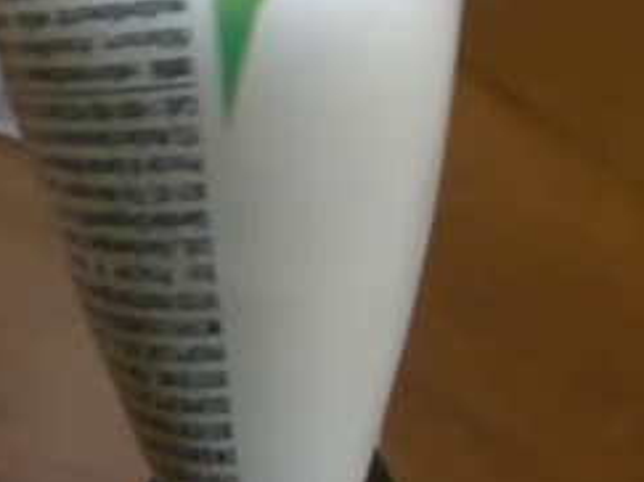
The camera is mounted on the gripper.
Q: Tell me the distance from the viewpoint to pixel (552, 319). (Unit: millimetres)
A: About 440 millimeters.
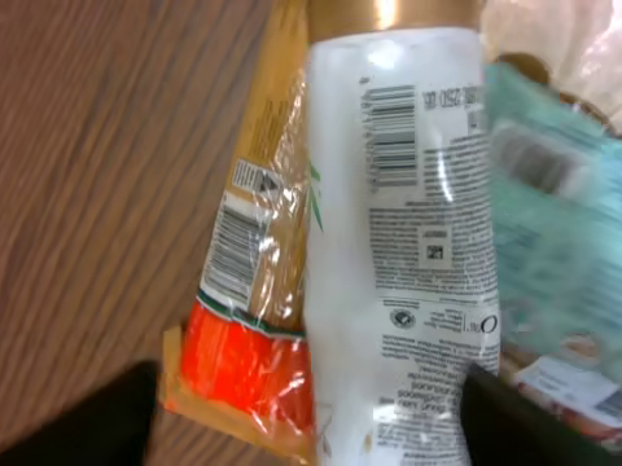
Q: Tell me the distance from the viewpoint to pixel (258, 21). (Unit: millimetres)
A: About 180 millimeters.
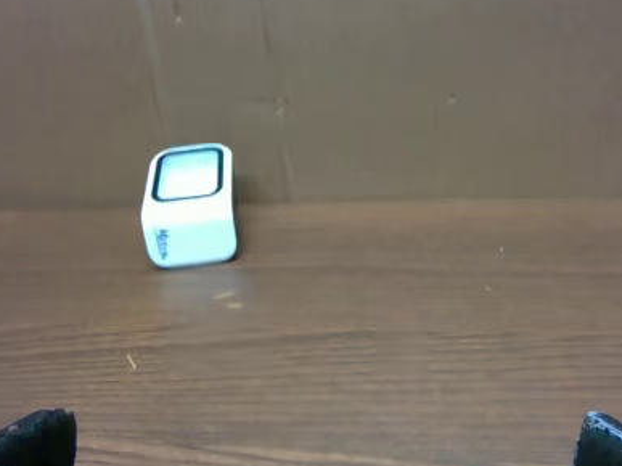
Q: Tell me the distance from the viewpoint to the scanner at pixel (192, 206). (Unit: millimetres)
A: About 517 millimeters.
